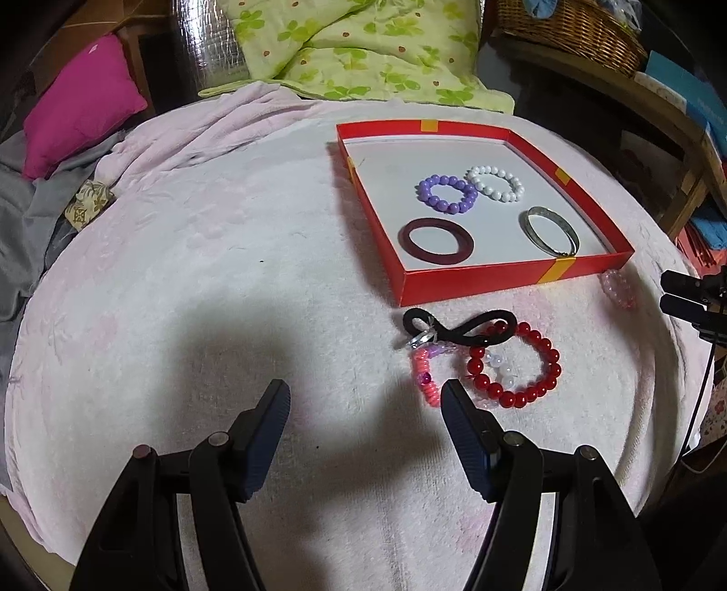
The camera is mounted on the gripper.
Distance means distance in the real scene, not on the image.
The spot at (543, 346) and the spot at (370, 146) sit about 288 mm from each other.
The z-distance from the camera to the spot at (152, 350) is 159 mm.
Of the spot at (370, 146) and the spot at (543, 346), the more distant from the viewpoint is the spot at (370, 146).
The depth at the spot at (372, 175) is 257 mm.
The range from the camera to the spot at (447, 285) is 161 mm.
How much farther the spot at (233, 343) is than the spot at (403, 483) from the camera: 42 mm.
